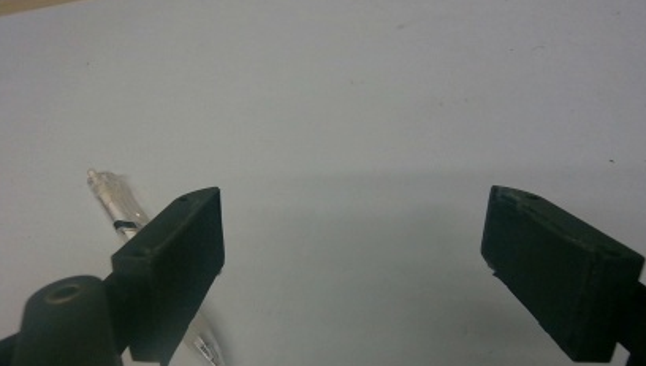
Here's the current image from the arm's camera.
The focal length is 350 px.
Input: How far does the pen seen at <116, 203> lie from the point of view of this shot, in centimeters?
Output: It's 19.7 centimeters away.
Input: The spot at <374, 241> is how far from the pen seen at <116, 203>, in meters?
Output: ~0.150 meters
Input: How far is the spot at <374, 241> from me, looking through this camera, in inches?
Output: That's 6.0 inches.
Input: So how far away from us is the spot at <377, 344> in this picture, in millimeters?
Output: I'd estimate 131 millimeters.
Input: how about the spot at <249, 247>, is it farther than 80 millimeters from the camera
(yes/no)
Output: Yes.
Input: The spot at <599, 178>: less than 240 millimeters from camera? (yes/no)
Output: Yes.
